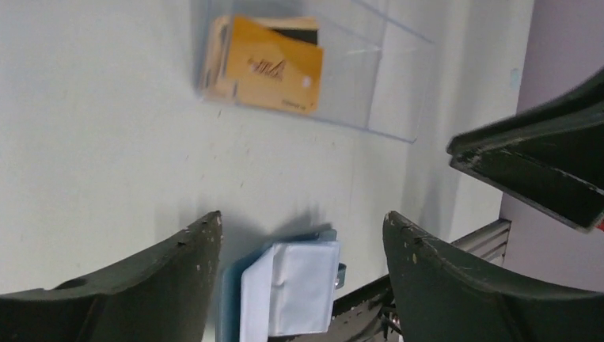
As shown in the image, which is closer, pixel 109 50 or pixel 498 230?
pixel 109 50

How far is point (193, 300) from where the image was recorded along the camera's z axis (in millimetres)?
111

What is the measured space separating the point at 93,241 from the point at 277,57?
0.184 m

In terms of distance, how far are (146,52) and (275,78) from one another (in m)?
0.091

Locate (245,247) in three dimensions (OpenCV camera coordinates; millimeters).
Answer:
(-51, 68, 303)

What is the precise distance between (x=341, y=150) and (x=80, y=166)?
22.9 centimetres

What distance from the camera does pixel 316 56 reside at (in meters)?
0.287

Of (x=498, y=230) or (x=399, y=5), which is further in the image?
(x=498, y=230)

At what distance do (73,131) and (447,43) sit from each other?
423mm

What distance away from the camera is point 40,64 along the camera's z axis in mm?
192

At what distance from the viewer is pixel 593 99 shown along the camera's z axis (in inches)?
7.61

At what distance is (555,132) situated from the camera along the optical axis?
18.1 centimetres

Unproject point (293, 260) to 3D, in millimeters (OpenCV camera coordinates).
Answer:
(-8, 85, 322)

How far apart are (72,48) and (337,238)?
28.9 cm

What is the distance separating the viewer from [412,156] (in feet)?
1.431

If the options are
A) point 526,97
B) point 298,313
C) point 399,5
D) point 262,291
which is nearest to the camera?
point 262,291

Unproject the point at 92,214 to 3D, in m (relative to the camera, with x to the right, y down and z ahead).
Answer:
(-0.137, 0.028, 0.222)

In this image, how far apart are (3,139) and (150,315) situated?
0.175 m

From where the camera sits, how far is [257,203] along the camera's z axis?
0.302 metres

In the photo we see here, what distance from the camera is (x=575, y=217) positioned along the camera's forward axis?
185 millimetres

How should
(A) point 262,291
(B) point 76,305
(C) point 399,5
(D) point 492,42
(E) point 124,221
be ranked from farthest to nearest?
(D) point 492,42, (C) point 399,5, (A) point 262,291, (E) point 124,221, (B) point 76,305

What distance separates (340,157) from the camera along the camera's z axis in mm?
355

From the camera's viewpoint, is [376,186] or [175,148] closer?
[175,148]
